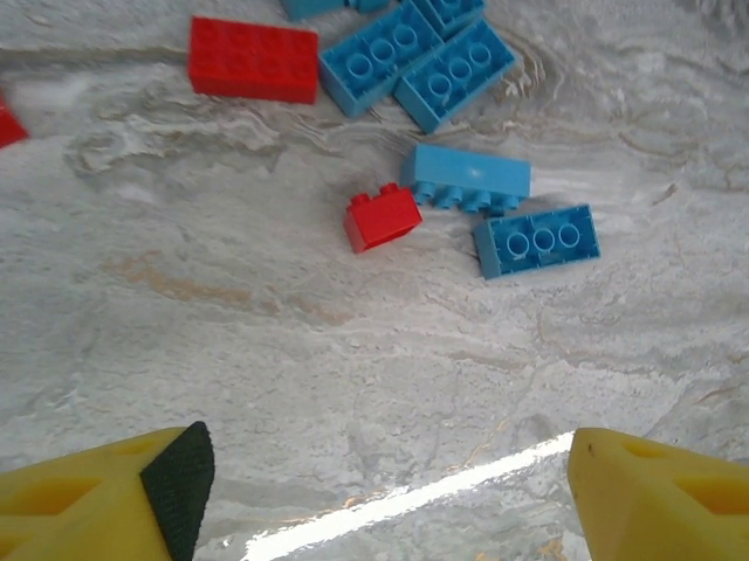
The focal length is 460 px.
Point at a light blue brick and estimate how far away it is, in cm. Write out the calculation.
Pixel: (457, 73)
Opposite edges: (408, 111), (500, 39)
Size in the image = sqrt((500 - 408)**2 + (111 - 39)**2) = 117 px
Physical size ~ 6.7 cm
Depth = focal length * physical size / size in the image = 460 * 6.7 / 117 = 26.3 cm
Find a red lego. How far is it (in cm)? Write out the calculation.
Pixel: (253, 61)
Opposite edges: (190, 54), (317, 66)
Size in the image = sqrt((317 - 190)**2 + (66 - 54)**2) = 128 px
Physical size ~ 6.2 cm
Depth = focal length * physical size / size in the image = 460 * 6.2 / 128 = 22.3 cm
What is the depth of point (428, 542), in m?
0.241
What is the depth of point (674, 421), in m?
0.279
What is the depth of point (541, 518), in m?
0.255
